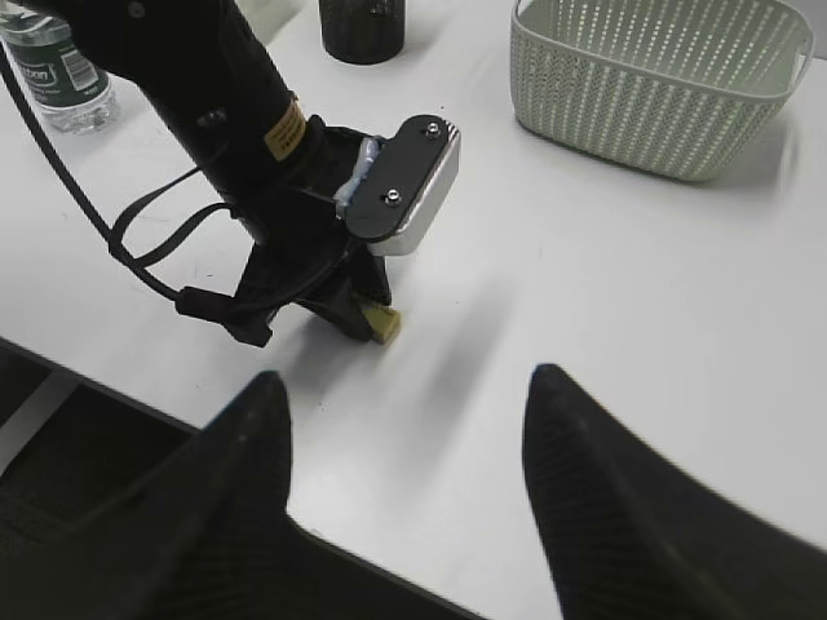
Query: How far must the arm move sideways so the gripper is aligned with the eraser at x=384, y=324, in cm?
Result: left: 1.1 centimeters
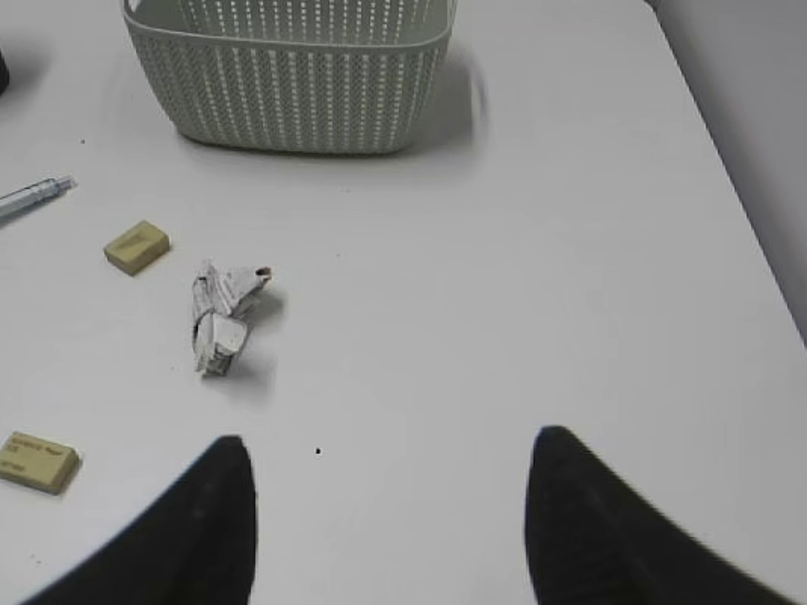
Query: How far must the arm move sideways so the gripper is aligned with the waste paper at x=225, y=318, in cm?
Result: left: 8.3 centimeters
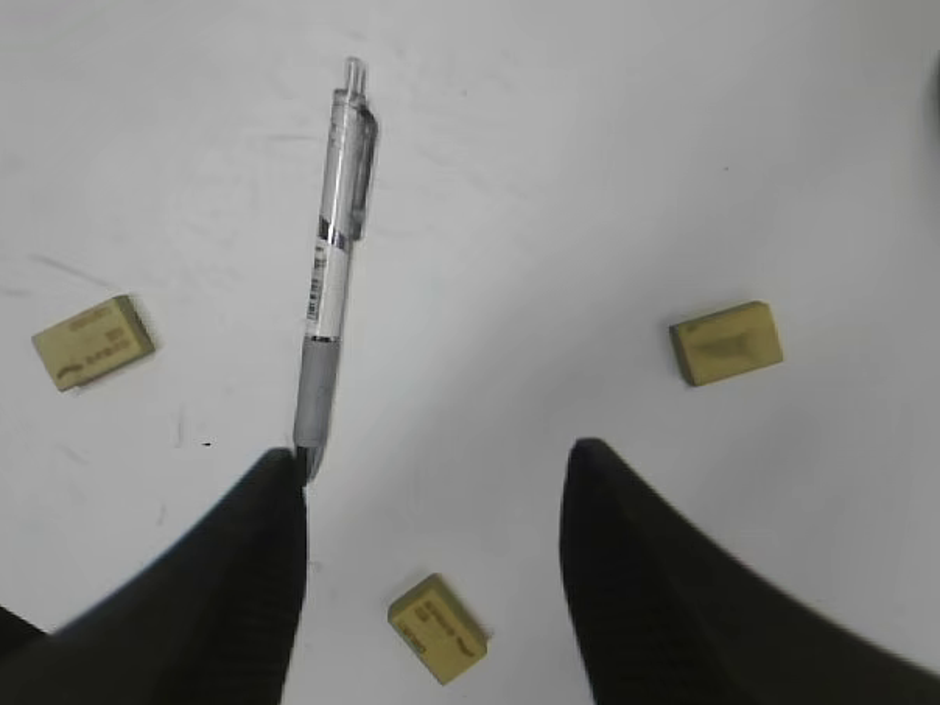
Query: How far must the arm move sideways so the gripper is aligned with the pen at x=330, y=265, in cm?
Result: left: 3.4 centimeters
